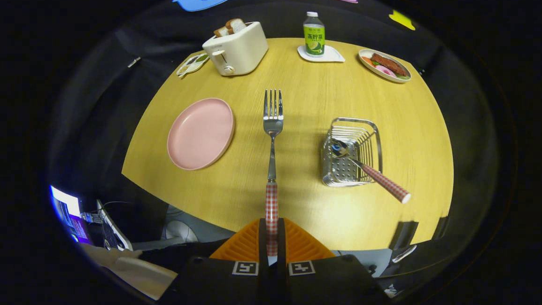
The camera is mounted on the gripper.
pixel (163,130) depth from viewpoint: 16.4 inches
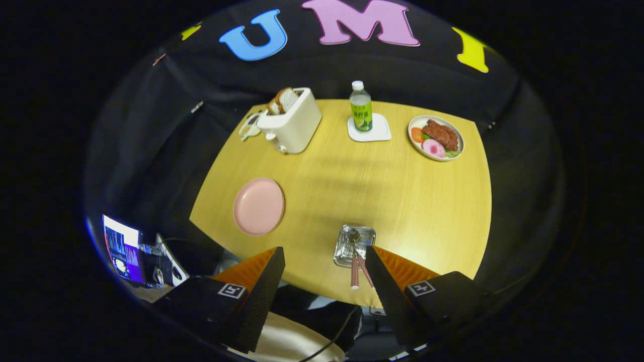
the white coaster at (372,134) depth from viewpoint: 19.6 inches
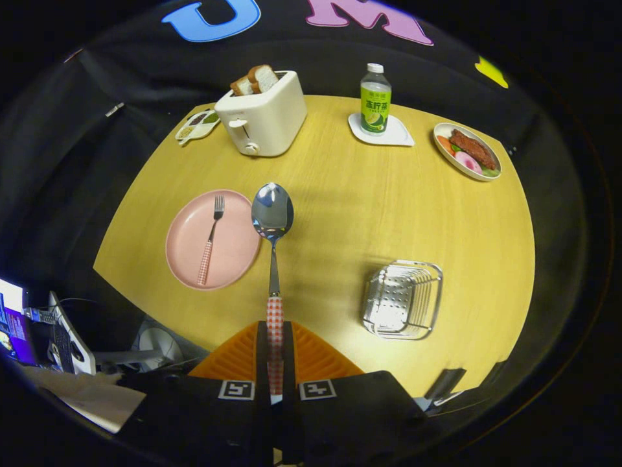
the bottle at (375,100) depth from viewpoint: 12.8 inches
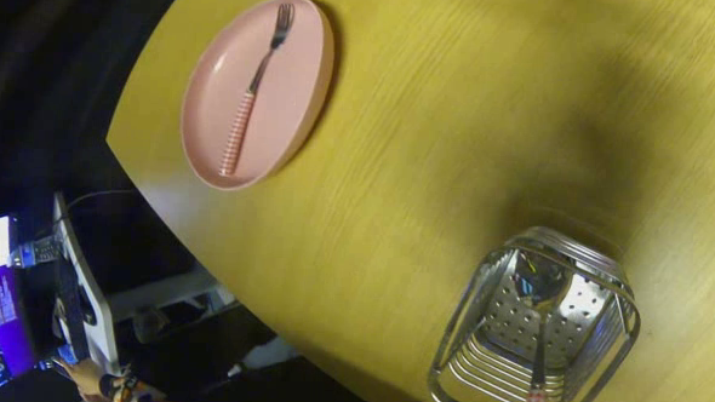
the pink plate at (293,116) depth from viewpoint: 13.4 inches
